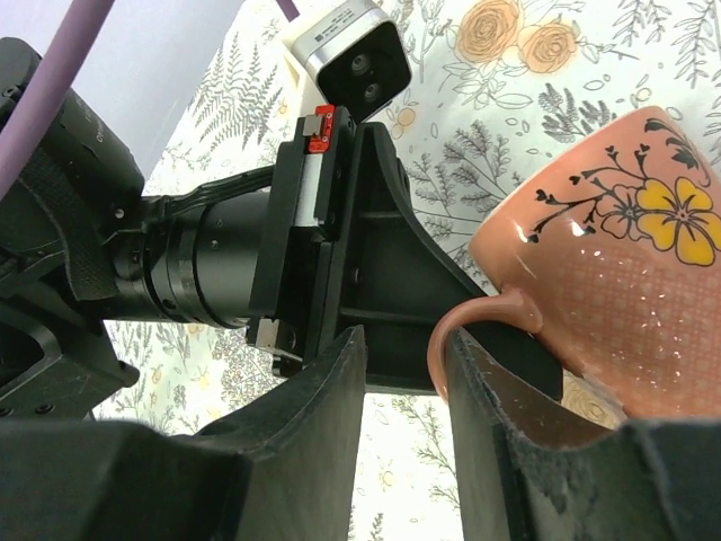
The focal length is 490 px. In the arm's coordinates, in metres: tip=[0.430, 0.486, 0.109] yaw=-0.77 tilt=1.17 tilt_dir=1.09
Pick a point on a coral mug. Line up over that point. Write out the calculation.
Coral mug: pixel (622, 258)
Going straight down, the gripper lands at: (527, 350)
Offset right in the picture ≈ 0.061 m
Offset up in the picture ≈ 0.019 m
Picture right, in the arm's axes = (cos(yaw), sin(yaw)) = (cos(-0.77), sin(-0.77)) = (0.718, -0.696)
Picture up, in the arm's axes = (-sin(yaw), cos(yaw)) = (0.696, 0.718)
Move = offset right × picture right + offset up × picture up = 0.061 × (0.718, -0.696) + 0.019 × (0.696, 0.718) = (0.057, -0.029) m
Goal = tip + move = (0.430, 0.486) + (0.057, -0.029) = (0.487, 0.457) m
Length of the move = √(0.057² + (-0.029)²) = 0.064 m
Lined up to begin with (within 0.02 m)? 0.064 ≥ 0.02, so no
